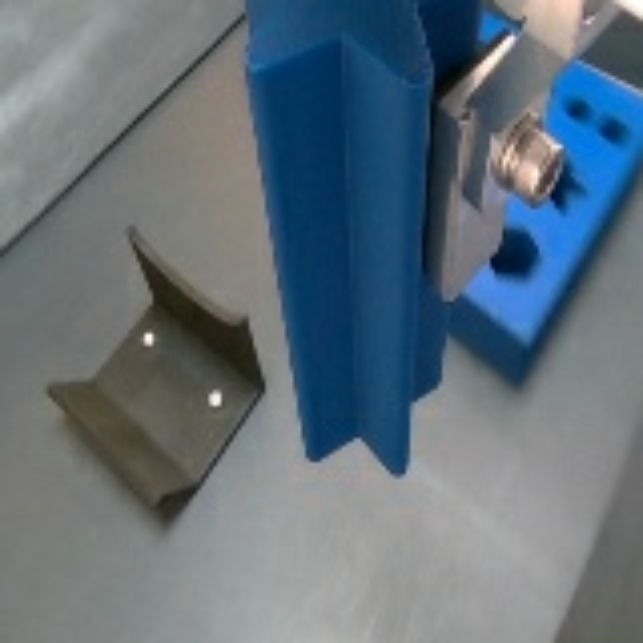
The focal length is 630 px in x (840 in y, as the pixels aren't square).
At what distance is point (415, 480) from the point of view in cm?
44.9

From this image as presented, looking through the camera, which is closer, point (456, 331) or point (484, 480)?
point (484, 480)

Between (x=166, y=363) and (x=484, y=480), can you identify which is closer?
(x=484, y=480)

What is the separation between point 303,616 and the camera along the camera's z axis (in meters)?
0.42

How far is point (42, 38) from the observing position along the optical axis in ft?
2.02

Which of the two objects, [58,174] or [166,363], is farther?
[58,174]

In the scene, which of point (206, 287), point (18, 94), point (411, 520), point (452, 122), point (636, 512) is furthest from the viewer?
point (18, 94)

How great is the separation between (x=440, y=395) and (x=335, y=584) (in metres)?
0.13

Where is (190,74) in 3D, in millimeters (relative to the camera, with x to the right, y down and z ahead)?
(-138, -198, 682)

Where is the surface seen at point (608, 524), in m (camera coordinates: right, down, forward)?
(0.193, 0.103, 0.405)

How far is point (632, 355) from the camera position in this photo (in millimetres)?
472

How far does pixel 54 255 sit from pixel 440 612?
41.3 cm

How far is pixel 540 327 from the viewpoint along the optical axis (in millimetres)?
445

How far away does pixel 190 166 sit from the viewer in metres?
0.62

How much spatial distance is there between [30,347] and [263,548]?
0.816ft

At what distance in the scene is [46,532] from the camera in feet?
1.53

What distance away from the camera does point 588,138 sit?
0.51m

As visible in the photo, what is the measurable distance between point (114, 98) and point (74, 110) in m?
0.04

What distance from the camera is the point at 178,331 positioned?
52.4cm

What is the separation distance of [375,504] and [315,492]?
0.04 metres

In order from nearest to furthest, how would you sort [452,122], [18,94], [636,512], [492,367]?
[452,122] → [636,512] → [492,367] → [18,94]

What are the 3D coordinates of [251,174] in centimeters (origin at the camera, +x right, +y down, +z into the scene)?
(-6.6, -10.5, 60.6)

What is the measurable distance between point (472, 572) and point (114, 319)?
1.087 ft
